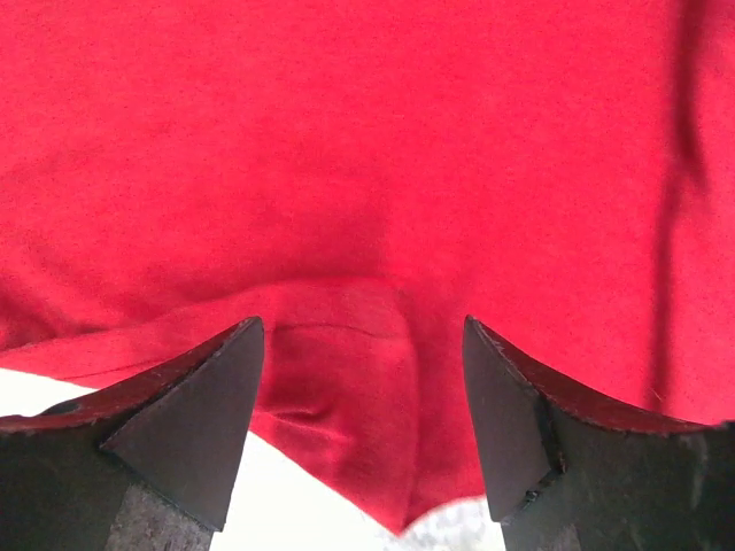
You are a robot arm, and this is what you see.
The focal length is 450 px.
> What's the approach-axis offset to the red t-shirt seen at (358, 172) from the fingertips, in centimeters?
4.3 centimeters
> How far across, left or right, is the red t-shirt from the jaws, in centimeters?
0.1 centimeters to the left
